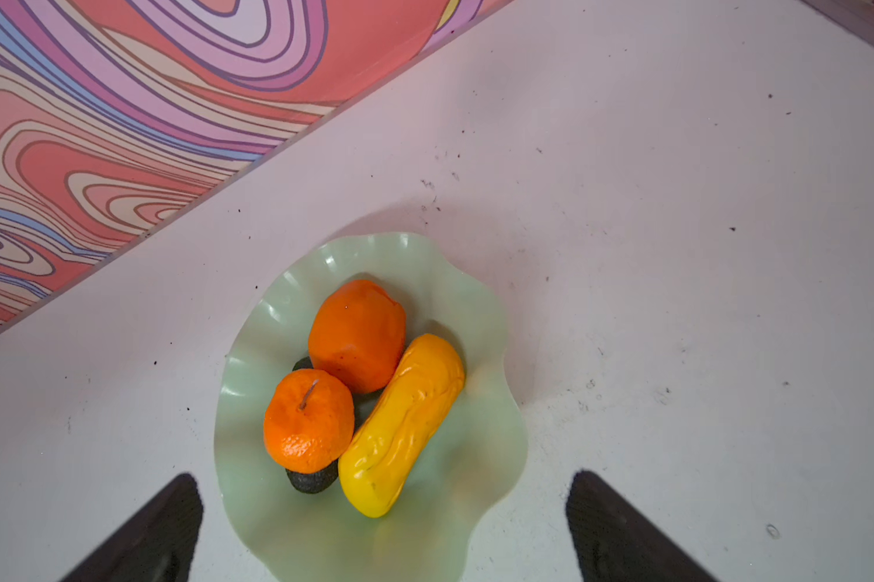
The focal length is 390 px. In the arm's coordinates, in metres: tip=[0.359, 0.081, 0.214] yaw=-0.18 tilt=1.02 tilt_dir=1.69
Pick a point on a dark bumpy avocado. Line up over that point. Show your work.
Dark bumpy avocado: pixel (313, 487)
Spot straight below the gripper: (493, 491)
Gap right in the image ~ -0.127 m
Gap up in the image ~ 0.004 m
Image right, in the arm's axes = (cos(yaw), sin(yaw)) = (cos(-0.18), sin(-0.18)) = (0.984, -0.179)
Image up, in the arm's axes = (-sin(yaw), cos(yaw)) = (0.179, 0.984)
Move = gap right * image right + gap up * image up = -0.127 * (0.984, -0.179) + 0.004 * (0.179, 0.984) = (-0.124, 0.027) m
Target = tip + move = (0.359, 0.081) + (-0.124, 0.027) = (0.235, 0.108) m
Length of the move = sqrt((-0.124)**2 + 0.027**2) = 0.127 m
Lined up already (within 0.02 m)? 0.127 >= 0.02, so no
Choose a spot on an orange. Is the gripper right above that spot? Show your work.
Orange: pixel (356, 341)
Spot straight below the gripper: (493, 491)
Gap right in the image ~ -0.075 m
Gap up in the image ~ 0.085 m
Image right, in the arm's axes = (cos(yaw), sin(yaw)) = (cos(-0.18), sin(-0.18)) = (0.984, -0.179)
Image up, in the arm's axes = (-sin(yaw), cos(yaw)) = (0.179, 0.984)
Move = gap right * image right + gap up * image up = -0.075 * (0.984, -0.179) + 0.085 * (0.179, 0.984) = (-0.059, 0.097) m
Target = tip + move = (0.359, 0.081) + (-0.059, 0.097) = (0.300, 0.178) m
Length of the move = sqrt((-0.059)**2 + 0.097**2) = 0.114 m
Lined up (within 0.02 m)? 0.114 >= 0.02, so no
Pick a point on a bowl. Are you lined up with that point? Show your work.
Bowl: pixel (344, 560)
Spot straight below the gripper: (493, 491)
Gap right in the image ~ -0.099 m
Gap up in the image ~ -0.034 m
Image right, in the arm's axes = (cos(yaw), sin(yaw)) = (cos(-0.18), sin(-0.18)) = (0.984, -0.179)
Image up, in the arm's axes = (-sin(yaw), cos(yaw)) = (0.179, 0.984)
Move = gap right * image right + gap up * image up = -0.099 * (0.984, -0.179) + (-0.034) * (0.179, 0.984) = (-0.104, -0.016) m
Target = tip + move = (0.359, 0.081) + (-0.104, -0.016) = (0.255, 0.065) m
Length of the move = sqrt((-0.104)**2 + (-0.016)**2) = 0.105 m
Lined up (within 0.02 m)? 0.105 >= 0.02, so no
